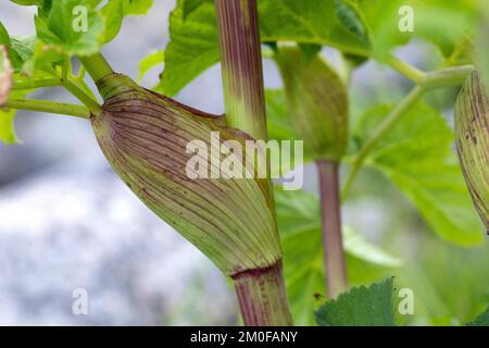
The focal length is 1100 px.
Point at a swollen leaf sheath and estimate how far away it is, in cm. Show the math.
Location: (166, 183)
Endpoints: (99, 83), (268, 265)
Span in pixels = sqrt((268 - 99)^2 + (265 - 83)^2) = 248 px
True span ≈ 9.0 cm
Distance = focal length * true span / span in pixels = 1100 * 9.0 / 248 = 39.9 cm
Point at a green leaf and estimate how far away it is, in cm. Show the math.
Location: (425, 170)
Endpoints: (381, 106), (475, 244)
Span in pixels = sqrt((475 - 381)^2 + (244 - 106)^2) = 167 px
True span ≈ 10.5 cm
Distance = focal length * true span / span in pixels = 1100 * 10.5 / 167 = 69.2 cm
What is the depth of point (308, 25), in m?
0.507
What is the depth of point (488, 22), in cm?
28.7
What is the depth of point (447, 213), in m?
0.708
